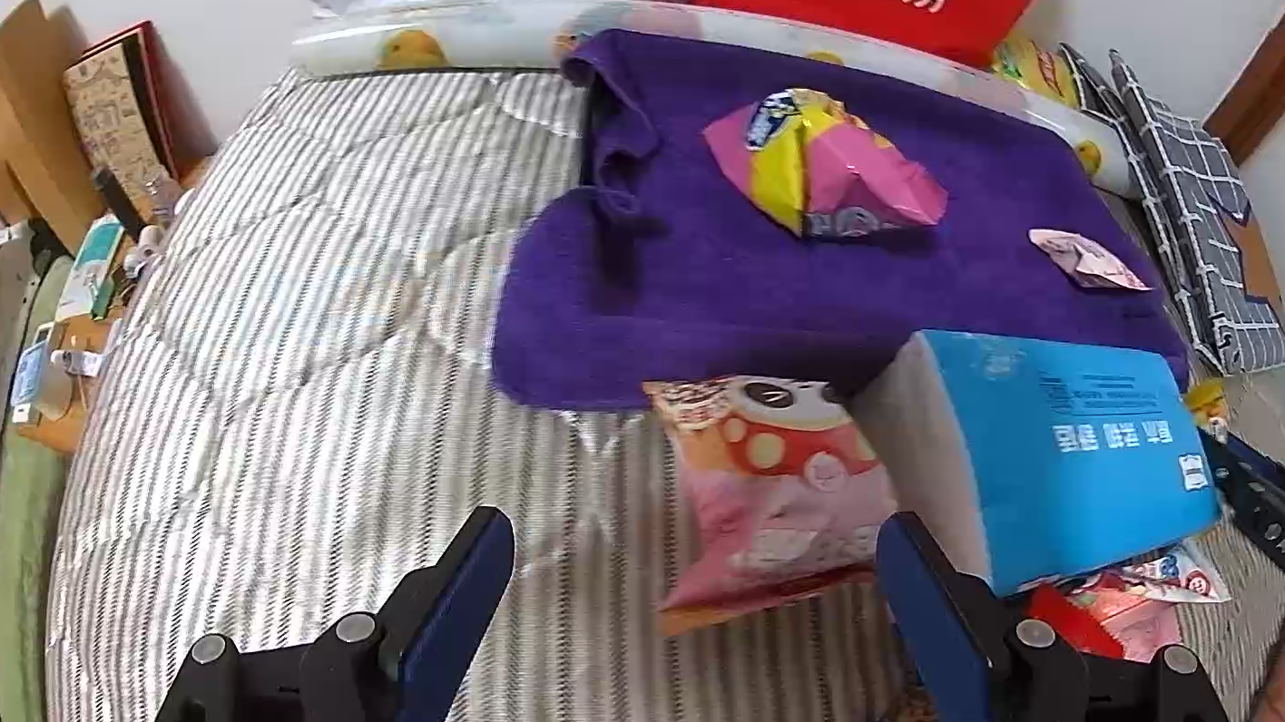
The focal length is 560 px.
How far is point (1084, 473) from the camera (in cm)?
14.5
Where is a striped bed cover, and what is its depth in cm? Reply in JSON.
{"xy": [299, 425], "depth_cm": 16.6}
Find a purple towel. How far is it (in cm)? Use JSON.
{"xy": [651, 270], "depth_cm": 22.3}
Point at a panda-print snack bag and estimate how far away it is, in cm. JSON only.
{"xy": [787, 487], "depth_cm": 13.7}
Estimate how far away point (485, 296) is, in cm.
20.9
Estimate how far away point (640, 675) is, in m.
0.15
